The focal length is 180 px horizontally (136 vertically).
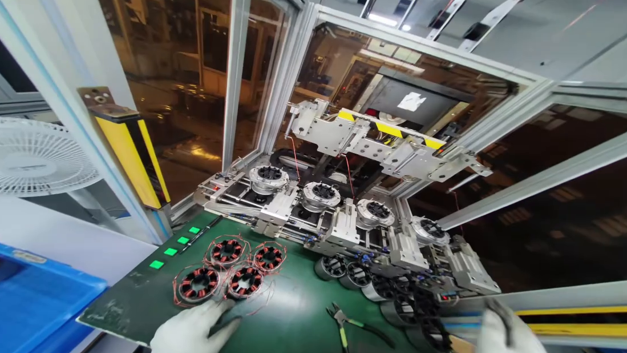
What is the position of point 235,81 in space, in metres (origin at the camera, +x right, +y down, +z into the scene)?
(-0.229, -0.370, 0.503)

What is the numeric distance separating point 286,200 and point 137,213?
0.35m

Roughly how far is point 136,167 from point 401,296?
646 millimetres

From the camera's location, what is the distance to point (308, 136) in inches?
22.55

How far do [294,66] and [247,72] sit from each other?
100.79 inches

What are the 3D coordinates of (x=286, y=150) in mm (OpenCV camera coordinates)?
(-146, -181, 945)

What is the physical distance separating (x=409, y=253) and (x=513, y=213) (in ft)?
11.77

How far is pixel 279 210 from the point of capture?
0.37 meters

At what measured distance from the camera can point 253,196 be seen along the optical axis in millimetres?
558

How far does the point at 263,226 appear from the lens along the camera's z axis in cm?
41.0

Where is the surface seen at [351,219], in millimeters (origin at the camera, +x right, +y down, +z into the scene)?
(87, 132, 420)

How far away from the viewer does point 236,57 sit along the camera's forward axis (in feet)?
1.48

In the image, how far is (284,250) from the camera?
0.42 metres

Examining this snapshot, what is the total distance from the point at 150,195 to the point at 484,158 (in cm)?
484.2

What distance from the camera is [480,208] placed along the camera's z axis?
2.368 ft

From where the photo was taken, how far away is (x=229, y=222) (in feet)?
1.64

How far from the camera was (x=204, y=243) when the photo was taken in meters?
0.43

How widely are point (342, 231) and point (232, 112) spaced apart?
1.947 ft
